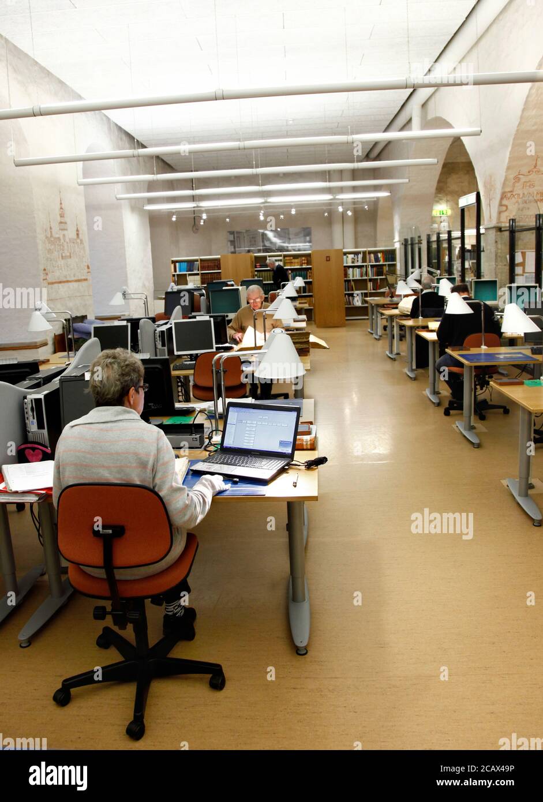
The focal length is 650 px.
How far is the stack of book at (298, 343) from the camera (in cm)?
643.8
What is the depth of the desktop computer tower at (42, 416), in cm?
343.6
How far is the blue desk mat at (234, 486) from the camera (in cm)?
290.6
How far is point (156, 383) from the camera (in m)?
3.96
